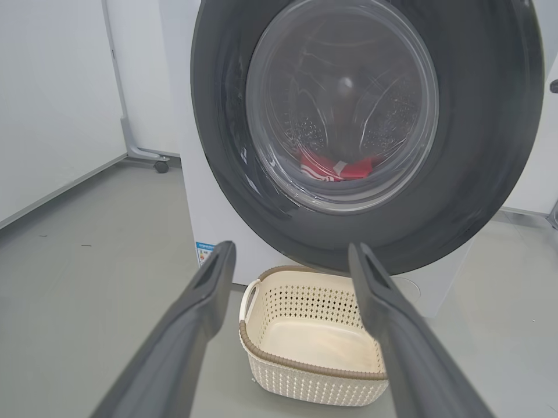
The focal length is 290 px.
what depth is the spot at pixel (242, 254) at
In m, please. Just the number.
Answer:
0.641
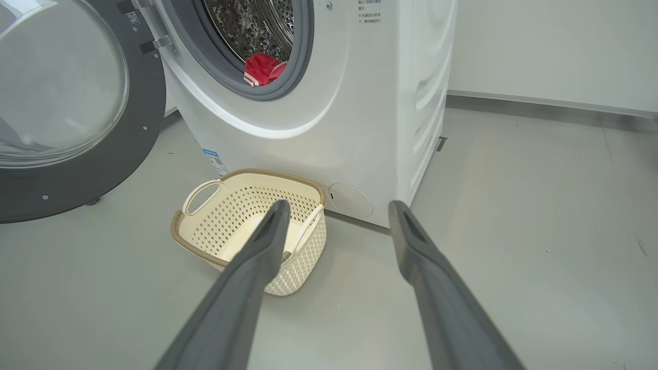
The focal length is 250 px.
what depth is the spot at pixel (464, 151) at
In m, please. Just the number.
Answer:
0.770
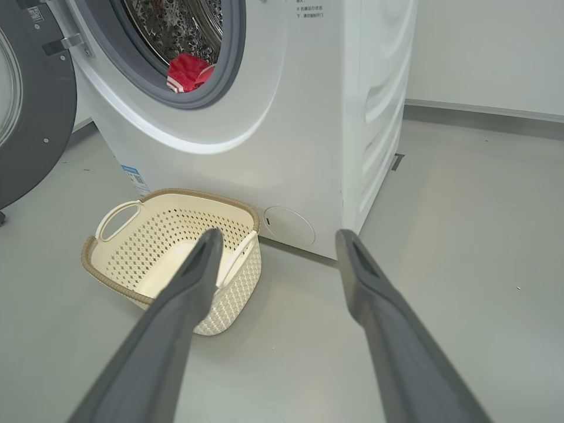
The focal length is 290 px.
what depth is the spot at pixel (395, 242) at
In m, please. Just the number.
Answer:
0.619
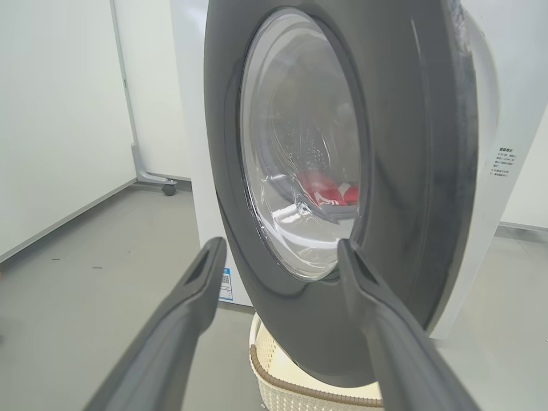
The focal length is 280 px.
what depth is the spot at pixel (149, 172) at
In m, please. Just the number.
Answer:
1.414
